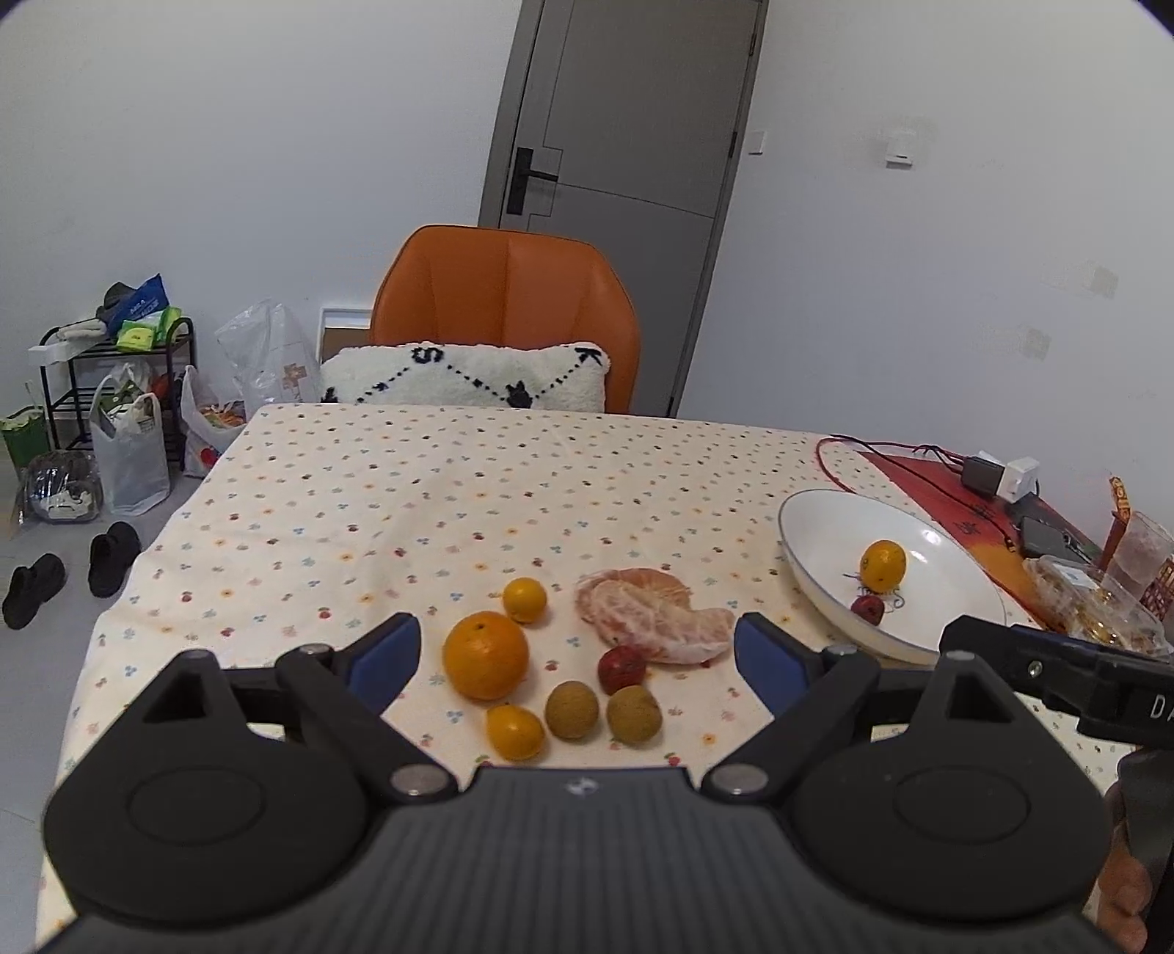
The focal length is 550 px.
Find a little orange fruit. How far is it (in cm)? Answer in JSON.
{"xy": [486, 654], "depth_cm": 23.6}
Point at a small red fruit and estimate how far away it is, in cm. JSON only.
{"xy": [621, 667], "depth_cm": 26.0}
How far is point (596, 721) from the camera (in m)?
0.238
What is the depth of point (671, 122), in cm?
159.1
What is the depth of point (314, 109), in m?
1.281
